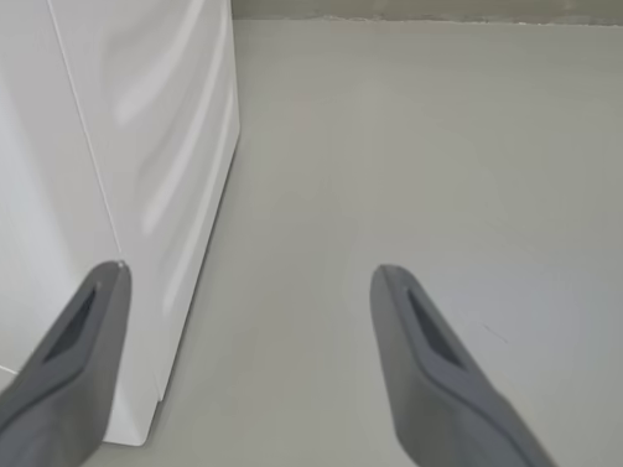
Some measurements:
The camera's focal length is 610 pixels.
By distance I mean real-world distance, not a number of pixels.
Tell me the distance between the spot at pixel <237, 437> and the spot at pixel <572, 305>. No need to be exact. 31 centimeters
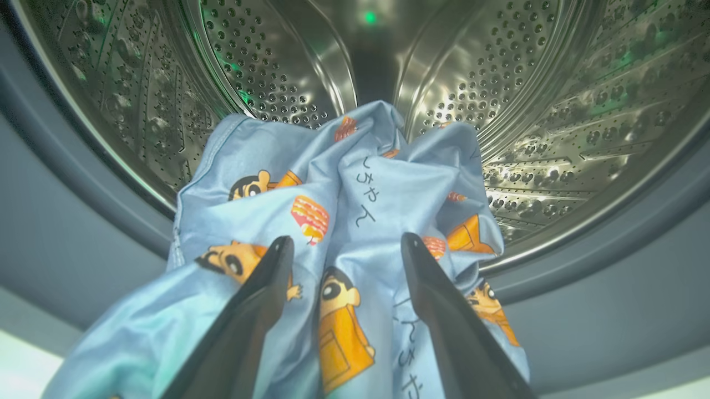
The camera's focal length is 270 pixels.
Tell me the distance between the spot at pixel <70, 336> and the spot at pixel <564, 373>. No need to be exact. 19 centimeters
